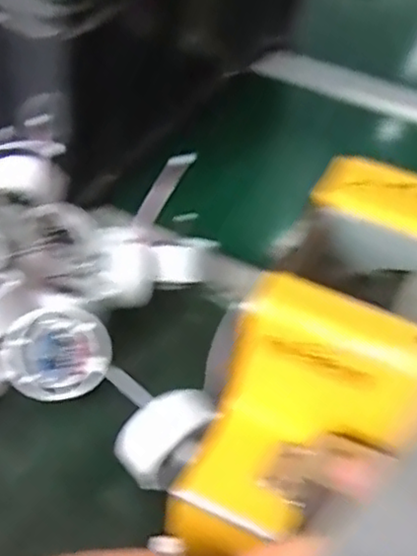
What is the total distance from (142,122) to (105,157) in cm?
5.6

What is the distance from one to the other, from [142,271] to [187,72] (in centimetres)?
25.6

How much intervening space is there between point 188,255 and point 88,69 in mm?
145

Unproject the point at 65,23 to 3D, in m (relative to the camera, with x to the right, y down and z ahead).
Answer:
(-0.089, -0.153, 0.445)

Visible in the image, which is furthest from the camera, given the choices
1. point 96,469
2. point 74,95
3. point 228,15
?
point 228,15

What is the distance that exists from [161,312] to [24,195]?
0.133 metres

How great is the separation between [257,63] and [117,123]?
0.737ft

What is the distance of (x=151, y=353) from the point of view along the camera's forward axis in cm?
46.3

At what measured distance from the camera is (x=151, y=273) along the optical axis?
457mm

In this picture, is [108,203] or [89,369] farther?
[108,203]

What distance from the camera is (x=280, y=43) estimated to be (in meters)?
0.781

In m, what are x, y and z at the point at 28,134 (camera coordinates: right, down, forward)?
(-0.130, -0.101, 0.507)

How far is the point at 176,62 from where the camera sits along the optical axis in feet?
2.030

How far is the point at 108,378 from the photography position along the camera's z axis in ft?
1.320

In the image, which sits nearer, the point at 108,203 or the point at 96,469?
the point at 96,469

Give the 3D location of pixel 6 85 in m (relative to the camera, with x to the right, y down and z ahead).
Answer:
(-0.137, -0.128, 0.481)

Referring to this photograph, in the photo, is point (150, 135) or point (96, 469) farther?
point (150, 135)

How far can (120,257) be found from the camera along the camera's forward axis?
454mm

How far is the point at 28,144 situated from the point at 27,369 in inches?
7.06

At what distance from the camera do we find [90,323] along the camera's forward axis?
0.402 m

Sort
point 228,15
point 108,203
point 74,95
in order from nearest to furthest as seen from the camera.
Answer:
point 74,95 < point 108,203 < point 228,15

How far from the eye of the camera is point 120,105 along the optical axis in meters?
0.565

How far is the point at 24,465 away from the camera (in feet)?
1.251
